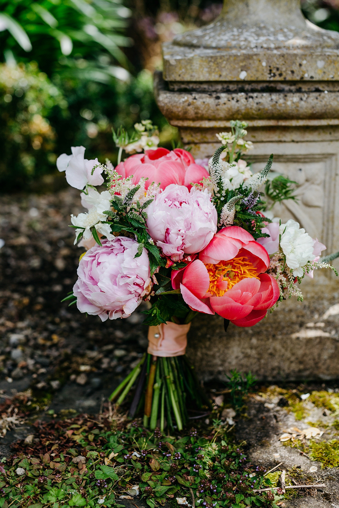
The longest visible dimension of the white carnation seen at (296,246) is 6.9cm.
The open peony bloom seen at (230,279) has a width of 12.4cm.
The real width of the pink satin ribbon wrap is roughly 4.6cm.
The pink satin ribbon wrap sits 79.9cm from the camera.
